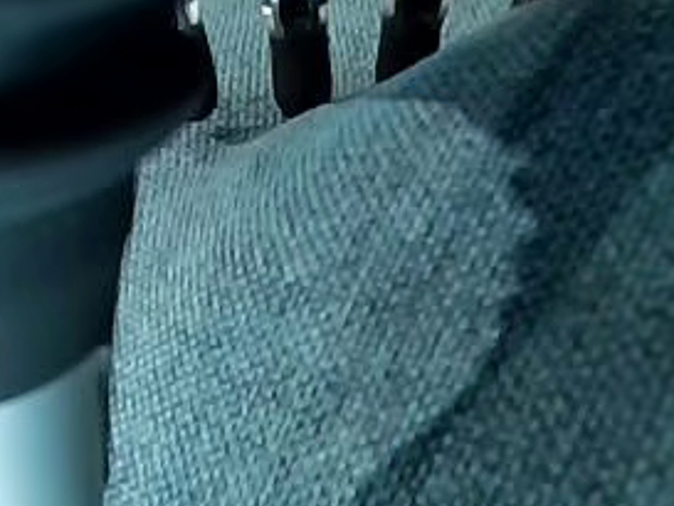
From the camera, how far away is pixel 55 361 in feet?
0.21

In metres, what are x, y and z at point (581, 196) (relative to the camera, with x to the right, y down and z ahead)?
(0.031, -0.007, 0.104)

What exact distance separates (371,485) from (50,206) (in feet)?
0.21

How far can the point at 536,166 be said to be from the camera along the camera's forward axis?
107 mm

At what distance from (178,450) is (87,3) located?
77 mm

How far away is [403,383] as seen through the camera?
10.6 centimetres

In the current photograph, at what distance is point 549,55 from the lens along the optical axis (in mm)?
109

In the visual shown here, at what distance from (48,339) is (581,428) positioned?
63 millimetres

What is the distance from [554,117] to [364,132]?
26 millimetres

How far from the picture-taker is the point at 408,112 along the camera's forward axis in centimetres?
11.4

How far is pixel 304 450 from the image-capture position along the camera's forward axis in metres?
0.11

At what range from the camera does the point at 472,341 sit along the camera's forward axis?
0.10 meters

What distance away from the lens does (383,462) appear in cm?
10.3

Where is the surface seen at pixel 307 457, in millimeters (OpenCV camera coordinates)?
(-4, 28, 106)

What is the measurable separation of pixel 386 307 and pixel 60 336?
0.06 metres

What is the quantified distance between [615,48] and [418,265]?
0.04m

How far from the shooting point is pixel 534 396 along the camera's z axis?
9.9 centimetres

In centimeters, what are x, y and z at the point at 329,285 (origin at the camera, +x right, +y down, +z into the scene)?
(-0.1, 0.5, 11.3)
